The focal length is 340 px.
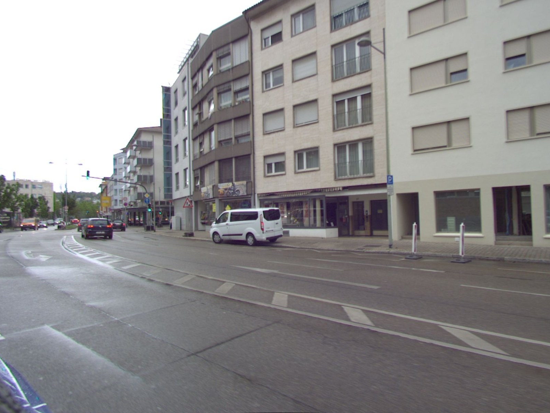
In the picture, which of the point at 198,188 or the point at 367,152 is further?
the point at 198,188

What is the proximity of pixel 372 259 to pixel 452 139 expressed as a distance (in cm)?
799

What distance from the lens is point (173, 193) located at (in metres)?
39.7

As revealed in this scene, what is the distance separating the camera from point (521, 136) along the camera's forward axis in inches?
567

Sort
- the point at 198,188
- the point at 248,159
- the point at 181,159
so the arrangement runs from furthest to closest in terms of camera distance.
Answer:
1. the point at 181,159
2. the point at 198,188
3. the point at 248,159

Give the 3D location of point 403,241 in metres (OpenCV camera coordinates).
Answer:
(6.62, 1.73, 17.59)

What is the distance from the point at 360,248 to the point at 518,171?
291 inches

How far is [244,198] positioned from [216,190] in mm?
2833

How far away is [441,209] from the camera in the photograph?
16.6 meters

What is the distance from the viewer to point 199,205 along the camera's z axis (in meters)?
32.9

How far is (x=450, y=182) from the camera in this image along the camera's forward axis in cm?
1611

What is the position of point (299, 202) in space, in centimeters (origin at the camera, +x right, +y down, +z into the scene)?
(175, -29, 2478)

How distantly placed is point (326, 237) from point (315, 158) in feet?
16.2

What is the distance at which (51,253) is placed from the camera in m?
14.3

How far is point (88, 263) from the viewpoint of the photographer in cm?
1085

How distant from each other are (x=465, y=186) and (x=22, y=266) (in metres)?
17.4

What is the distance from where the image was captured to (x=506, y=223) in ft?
57.5

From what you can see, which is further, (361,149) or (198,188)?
(198,188)

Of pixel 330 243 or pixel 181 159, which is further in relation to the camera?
pixel 181 159

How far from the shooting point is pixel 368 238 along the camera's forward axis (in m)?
21.6

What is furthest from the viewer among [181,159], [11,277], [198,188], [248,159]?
[181,159]

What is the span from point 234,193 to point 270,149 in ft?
15.0

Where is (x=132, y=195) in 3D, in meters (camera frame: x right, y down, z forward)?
(-28.56, -2.10, 69.67)
